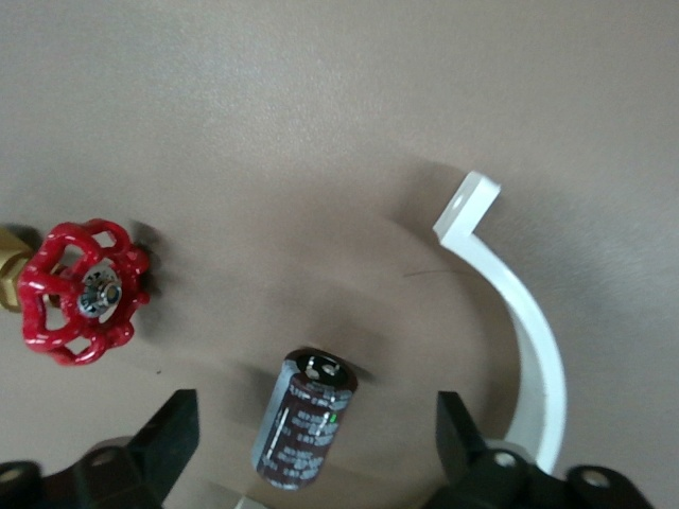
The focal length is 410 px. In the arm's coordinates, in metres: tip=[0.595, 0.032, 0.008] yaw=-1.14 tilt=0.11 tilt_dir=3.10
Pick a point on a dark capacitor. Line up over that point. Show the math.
Dark capacitor: pixel (305, 418)
Going straight down, the gripper lands at: (317, 414)
Gap right in the image ~ -0.003 m
Gap up in the image ~ 0.005 m
Image right, in the arm's axes = (cos(yaw), sin(yaw)) = (cos(-1.14), sin(-1.14)) = (0.418, -0.909)
Image up, in the arm's axes = (-sin(yaw), cos(yaw)) = (0.909, 0.418)
Move = gap right * image right + gap up * image up = -0.003 * (0.418, -0.909) + 0.005 * (0.909, 0.418) = (0.003, 0.005) m
Goal = tip + move = (0.595, 0.032) + (0.003, 0.005) = (0.598, 0.037) m
Length of the move = sqrt(0.003**2 + 0.005**2) = 0.006 m
Lined up before moving (within 0.02 m)? 0.006 < 0.02, so yes
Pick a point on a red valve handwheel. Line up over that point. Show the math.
Red valve handwheel: pixel (81, 292)
Going straight down, the gripper lands at: (317, 414)
Gap right in the image ~ -0.070 m
Gap up in the image ~ 0.059 m
Image right, in the arm's axes = (cos(yaw), sin(yaw)) = (cos(-1.14), sin(-1.14)) = (0.418, -0.909)
Image up, in the arm's axes = (-sin(yaw), cos(yaw)) = (0.909, 0.418)
Move = gap right * image right + gap up * image up = -0.070 * (0.418, -0.909) + 0.059 * (0.909, 0.418) = (0.024, 0.088) m
Goal = tip + move = (0.595, 0.032) + (0.024, 0.088) = (0.619, 0.120) m
Length of the move = sqrt(0.024**2 + 0.088**2) = 0.091 m
Lined up before moving (within 0.02 m)? 0.091 >= 0.02, so no
